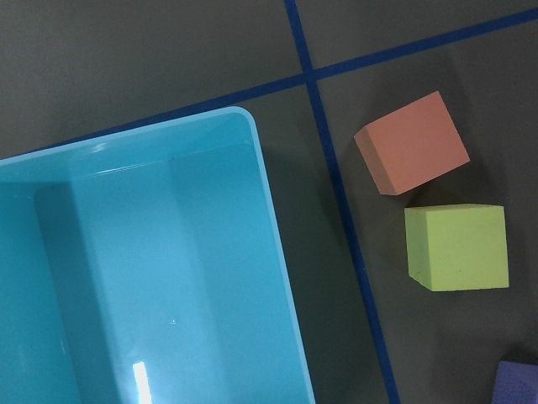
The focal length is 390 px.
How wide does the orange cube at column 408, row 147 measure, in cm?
7.7 cm.
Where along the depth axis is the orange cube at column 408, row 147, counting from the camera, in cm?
30.4 cm.
